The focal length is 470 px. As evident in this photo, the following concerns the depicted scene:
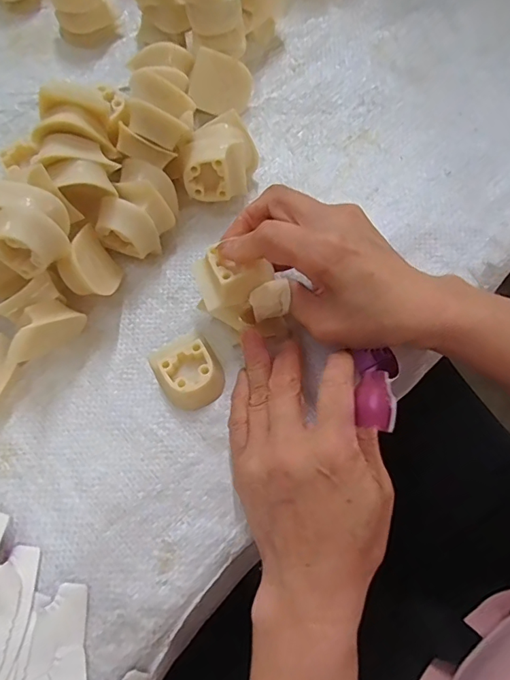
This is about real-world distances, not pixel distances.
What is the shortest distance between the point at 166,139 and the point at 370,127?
16.5 cm

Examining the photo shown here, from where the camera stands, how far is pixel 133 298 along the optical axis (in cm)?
31.3

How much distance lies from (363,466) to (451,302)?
102 mm

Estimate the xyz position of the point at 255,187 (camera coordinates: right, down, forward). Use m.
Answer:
(0.000, -0.113, 0.345)

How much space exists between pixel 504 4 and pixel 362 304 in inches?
13.02

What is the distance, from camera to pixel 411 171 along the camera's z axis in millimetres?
348

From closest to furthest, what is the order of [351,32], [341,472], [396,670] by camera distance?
[341,472] < [396,670] < [351,32]

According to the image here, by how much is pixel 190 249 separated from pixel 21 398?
146mm

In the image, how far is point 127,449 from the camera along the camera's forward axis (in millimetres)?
282

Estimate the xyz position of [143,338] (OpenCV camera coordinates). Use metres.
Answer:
(-0.073, -0.001, 0.306)

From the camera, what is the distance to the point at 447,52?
37.7cm

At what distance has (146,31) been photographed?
38.8cm

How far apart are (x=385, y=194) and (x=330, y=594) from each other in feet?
0.86

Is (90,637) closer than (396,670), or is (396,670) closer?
(90,637)

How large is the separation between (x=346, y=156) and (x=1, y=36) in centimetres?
31.0

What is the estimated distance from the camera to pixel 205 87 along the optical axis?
344 millimetres

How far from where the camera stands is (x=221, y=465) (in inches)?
10.98

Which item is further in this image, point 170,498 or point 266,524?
point 170,498

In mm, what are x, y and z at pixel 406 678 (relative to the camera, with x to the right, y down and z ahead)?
(100, 223, 307)

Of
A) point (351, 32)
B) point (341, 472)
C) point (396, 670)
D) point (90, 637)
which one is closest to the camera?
point (341, 472)

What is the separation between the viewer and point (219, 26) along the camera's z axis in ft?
1.10

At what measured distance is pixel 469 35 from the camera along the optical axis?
0.38 m

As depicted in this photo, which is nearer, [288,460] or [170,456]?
[288,460]
